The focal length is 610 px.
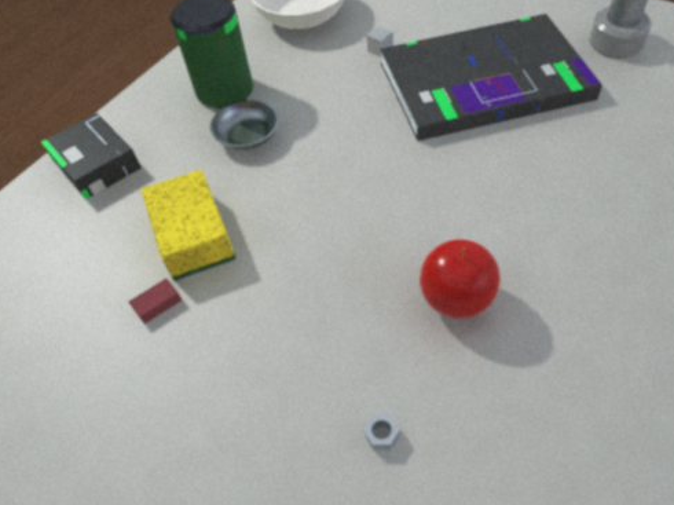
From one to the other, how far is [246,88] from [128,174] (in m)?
0.180

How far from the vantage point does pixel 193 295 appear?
61.2 centimetres

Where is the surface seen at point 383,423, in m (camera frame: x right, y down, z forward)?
(0.039, 0.144, 0.503)

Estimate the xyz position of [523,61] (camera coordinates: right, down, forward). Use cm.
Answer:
(23.0, -23.3, 76.1)

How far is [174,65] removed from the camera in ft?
2.786

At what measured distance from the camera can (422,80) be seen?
754mm

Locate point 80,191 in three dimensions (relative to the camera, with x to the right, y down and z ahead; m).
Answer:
(-0.282, -0.065, 0.697)

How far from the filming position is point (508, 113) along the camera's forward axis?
2.365 ft

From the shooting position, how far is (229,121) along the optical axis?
0.758m

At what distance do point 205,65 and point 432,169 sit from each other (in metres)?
0.289

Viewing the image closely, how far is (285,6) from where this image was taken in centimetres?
90.8

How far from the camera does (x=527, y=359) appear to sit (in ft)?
1.755

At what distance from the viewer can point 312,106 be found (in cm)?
77.4

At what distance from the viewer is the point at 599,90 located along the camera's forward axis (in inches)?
28.62
